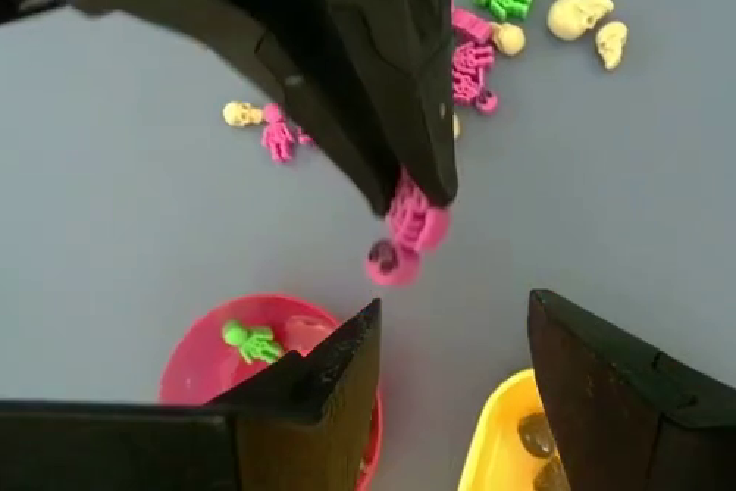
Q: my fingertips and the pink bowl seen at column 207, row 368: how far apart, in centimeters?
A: 20.1
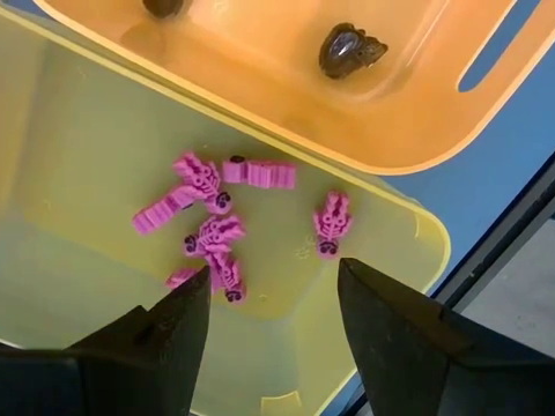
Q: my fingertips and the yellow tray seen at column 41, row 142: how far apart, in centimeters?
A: 14.1
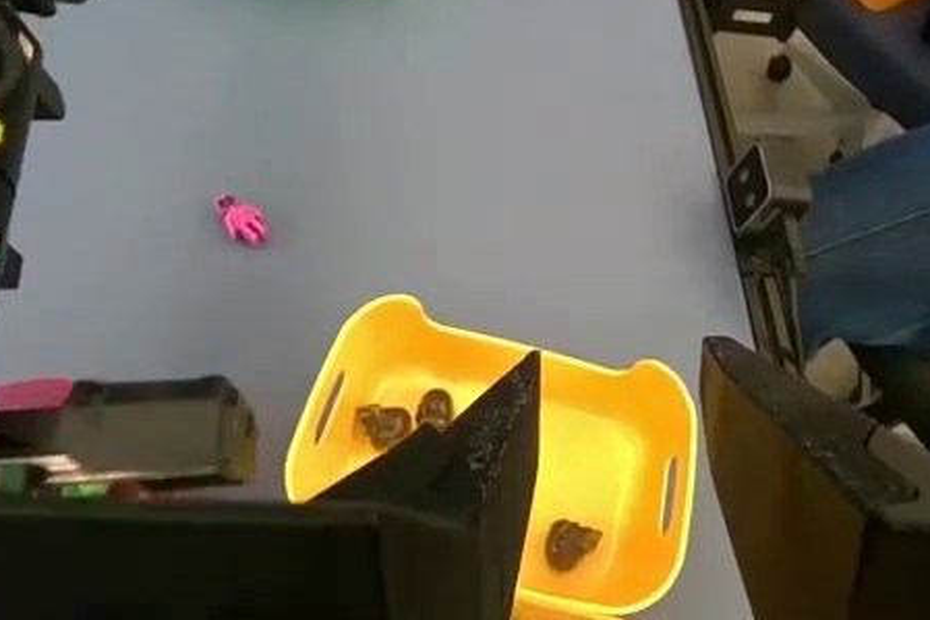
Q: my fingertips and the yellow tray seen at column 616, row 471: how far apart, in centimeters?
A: 22.7
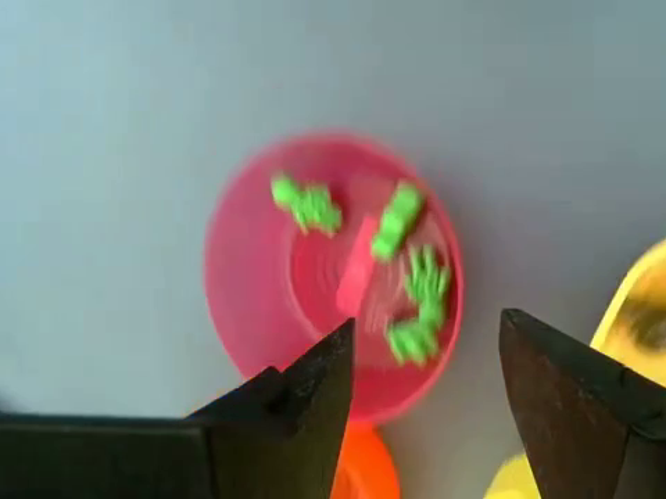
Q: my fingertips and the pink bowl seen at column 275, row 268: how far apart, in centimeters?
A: 13.6
